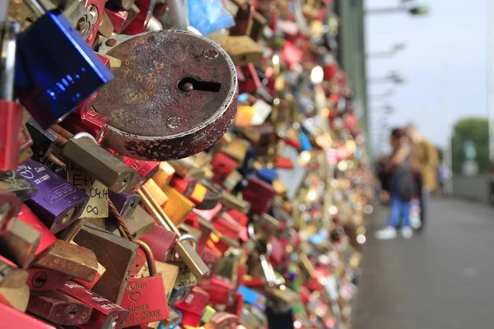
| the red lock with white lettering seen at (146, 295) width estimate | 3.3 cm |
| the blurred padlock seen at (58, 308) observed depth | 64.7 cm |
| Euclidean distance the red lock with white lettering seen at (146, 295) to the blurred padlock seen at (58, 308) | 13.5 cm |
